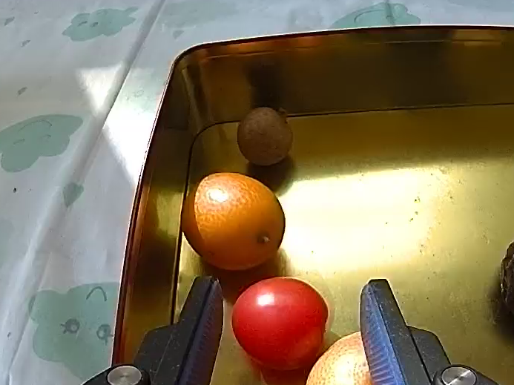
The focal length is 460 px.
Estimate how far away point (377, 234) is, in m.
0.185
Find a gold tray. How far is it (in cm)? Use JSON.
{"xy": [432, 139], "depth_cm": 21.6}
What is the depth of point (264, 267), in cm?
17.8
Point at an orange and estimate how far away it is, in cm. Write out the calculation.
Position in the image: (234, 223)
Edge pixels: (192, 194), (275, 250)
Size in the image = √((275 − 192)² + (250 − 194)²) = 100 px
Real size ≈ 3.6 cm
Distance = focal length × real size ÷ size in the image = 460 × 3.6 ÷ 100 = 16.6 cm
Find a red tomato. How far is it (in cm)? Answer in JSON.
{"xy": [279, 317], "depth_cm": 13.5}
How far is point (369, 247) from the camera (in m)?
0.181
